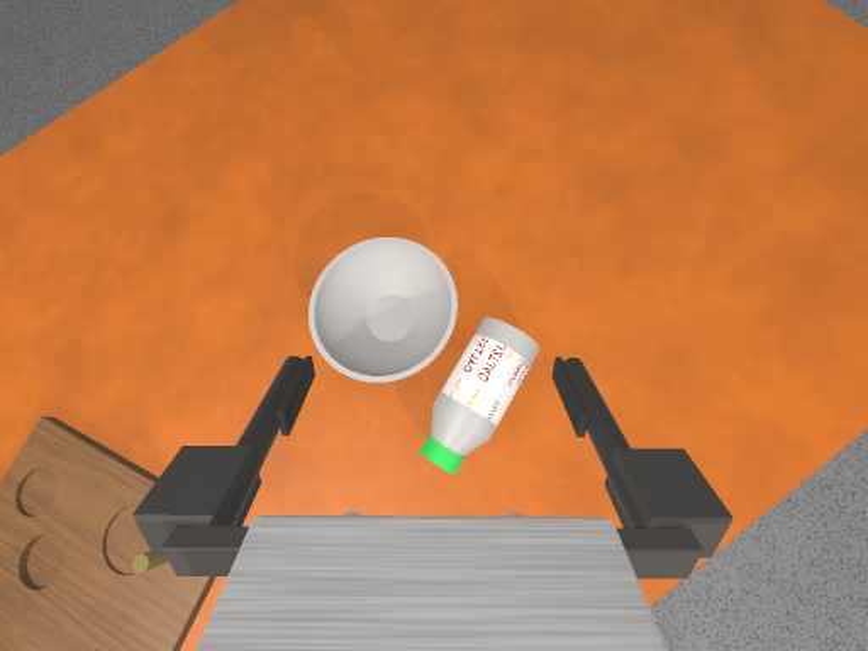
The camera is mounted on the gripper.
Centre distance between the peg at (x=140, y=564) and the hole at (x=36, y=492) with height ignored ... 0.14 metres
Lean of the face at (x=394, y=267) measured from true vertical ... 50 deg
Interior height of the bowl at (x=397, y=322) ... 0.03 metres
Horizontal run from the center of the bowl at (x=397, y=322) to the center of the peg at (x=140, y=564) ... 0.23 metres
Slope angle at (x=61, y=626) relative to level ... 0 deg
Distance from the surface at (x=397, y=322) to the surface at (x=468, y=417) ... 0.11 metres
